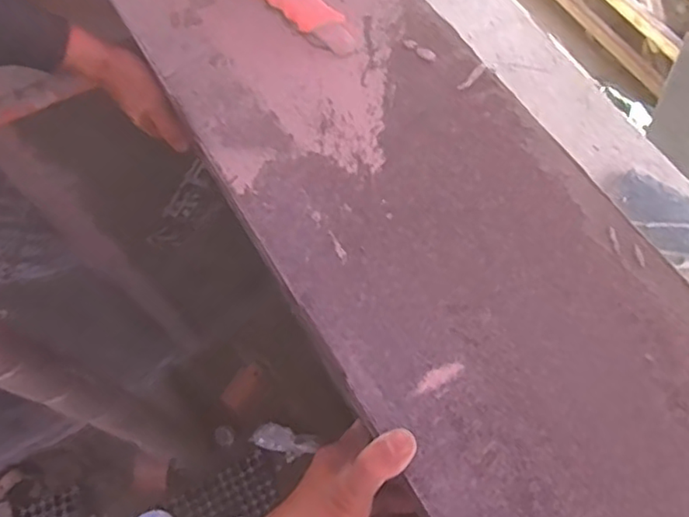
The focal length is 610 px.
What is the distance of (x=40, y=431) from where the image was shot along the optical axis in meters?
1.450

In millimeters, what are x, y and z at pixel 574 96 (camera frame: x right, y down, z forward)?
(396, -280, 1019)

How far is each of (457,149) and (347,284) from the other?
13.3 centimetres

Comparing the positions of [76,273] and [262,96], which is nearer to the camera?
[262,96]

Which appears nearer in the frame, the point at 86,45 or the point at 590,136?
the point at 86,45

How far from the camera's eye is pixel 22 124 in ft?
2.433

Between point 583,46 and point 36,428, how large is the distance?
205.5cm

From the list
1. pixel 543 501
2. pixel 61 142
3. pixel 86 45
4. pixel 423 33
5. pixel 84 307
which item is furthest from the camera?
pixel 84 307

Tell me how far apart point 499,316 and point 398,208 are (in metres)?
0.104

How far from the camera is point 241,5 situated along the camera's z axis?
0.530 m

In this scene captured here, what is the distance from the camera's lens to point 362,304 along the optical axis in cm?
40.6

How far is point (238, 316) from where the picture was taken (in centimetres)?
147.5

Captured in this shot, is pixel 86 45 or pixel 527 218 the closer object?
pixel 527 218

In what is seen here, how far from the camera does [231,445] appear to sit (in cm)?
149.5

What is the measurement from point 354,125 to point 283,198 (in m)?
0.081

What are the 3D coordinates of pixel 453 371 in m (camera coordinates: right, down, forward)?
(0.069, 0.071, 0.380)

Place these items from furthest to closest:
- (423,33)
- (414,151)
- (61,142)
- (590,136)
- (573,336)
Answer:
(590,136) > (61,142) > (423,33) > (414,151) > (573,336)

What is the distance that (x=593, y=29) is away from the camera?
6.584 ft

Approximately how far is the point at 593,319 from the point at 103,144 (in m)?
0.700

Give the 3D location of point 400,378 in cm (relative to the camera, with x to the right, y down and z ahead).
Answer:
(3.6, 7.5, 38.1)

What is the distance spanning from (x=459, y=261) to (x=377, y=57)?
191mm

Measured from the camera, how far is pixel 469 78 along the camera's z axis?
47.4 centimetres

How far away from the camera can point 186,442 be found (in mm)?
1498
